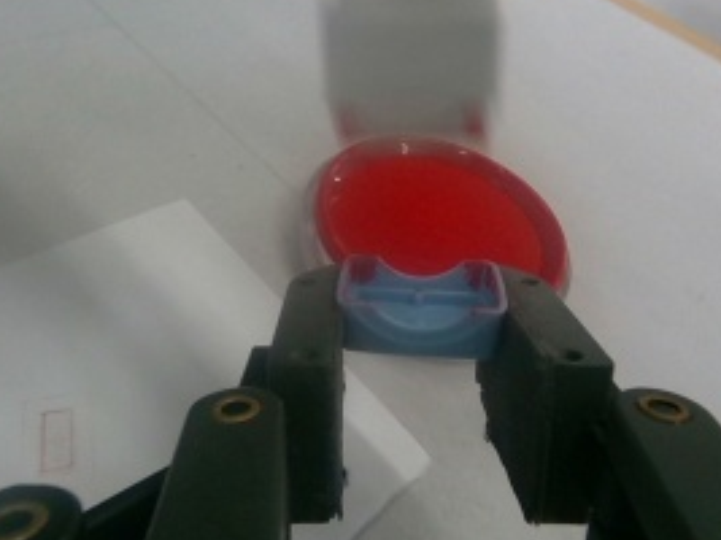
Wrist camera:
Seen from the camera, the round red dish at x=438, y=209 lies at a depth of 6.9 in.
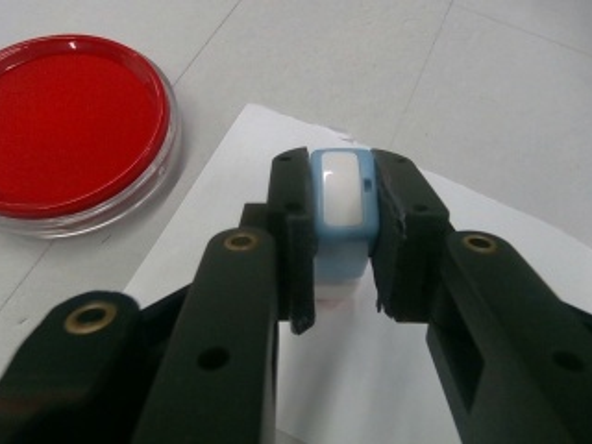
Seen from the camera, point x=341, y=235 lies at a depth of 3.8 in.
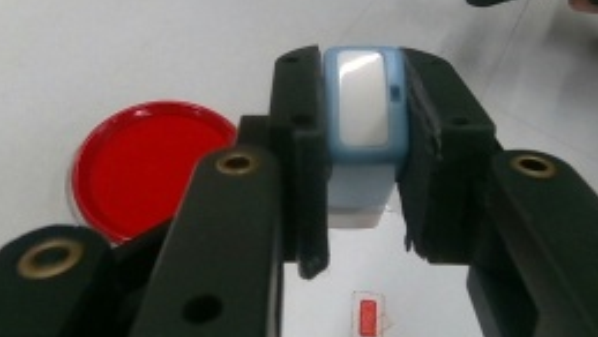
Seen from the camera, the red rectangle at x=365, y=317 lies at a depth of 8.3 in.
